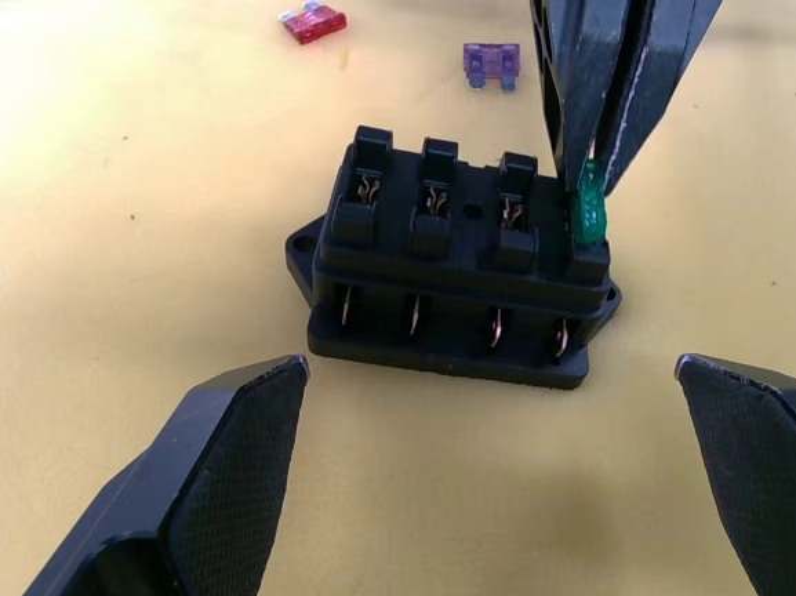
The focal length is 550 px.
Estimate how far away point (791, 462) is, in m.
0.069
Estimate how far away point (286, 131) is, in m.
0.160
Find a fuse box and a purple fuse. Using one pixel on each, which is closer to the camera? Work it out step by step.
Fuse box: at (454, 262), depth: about 11.0 cm
Purple fuse: at (491, 65), depth: about 17.2 cm
Comparison: 11.0 < 17.2
Answer: fuse box
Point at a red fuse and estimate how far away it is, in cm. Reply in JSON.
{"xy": [312, 21], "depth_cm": 17.9}
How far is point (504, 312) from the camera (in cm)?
11.7
